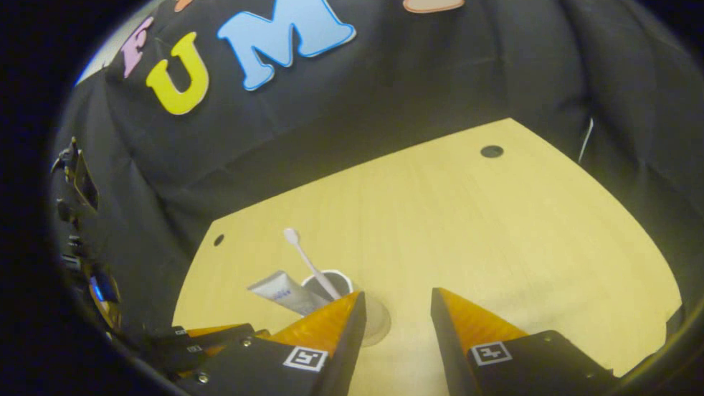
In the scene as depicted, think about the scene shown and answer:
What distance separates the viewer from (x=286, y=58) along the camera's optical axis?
18.58 inches

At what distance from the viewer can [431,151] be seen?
21.83 inches

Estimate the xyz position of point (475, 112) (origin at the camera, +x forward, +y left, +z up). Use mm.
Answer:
(527, -316, 266)

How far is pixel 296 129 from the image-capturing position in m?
0.61

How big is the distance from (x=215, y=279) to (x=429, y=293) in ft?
1.94

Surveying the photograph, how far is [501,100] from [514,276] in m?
0.52

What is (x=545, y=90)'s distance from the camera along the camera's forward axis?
399 millimetres

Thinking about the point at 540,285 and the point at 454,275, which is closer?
the point at 540,285

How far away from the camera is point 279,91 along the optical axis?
0.54 metres

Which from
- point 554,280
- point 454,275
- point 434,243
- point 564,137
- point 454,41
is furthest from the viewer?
point 564,137

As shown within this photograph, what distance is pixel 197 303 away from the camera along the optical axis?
503 mm

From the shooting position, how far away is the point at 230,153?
2.274ft

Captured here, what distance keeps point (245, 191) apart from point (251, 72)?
46.2 centimetres

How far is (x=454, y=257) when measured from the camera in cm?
29.4

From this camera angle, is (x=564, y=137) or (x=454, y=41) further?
(x=564, y=137)

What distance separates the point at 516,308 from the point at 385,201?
338 mm

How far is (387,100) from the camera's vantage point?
53.2 centimetres

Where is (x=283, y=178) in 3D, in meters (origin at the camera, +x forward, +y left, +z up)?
(0.734, 0.220, 0.071)

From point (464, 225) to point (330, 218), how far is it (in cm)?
29.3

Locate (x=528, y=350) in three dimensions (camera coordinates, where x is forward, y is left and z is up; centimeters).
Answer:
(5.2, -6.5, -6.6)

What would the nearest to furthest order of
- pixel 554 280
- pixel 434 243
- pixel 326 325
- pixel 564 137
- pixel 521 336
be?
pixel 521 336 → pixel 326 325 → pixel 554 280 → pixel 434 243 → pixel 564 137

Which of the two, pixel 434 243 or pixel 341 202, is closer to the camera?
pixel 434 243

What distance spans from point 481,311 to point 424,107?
0.56 meters
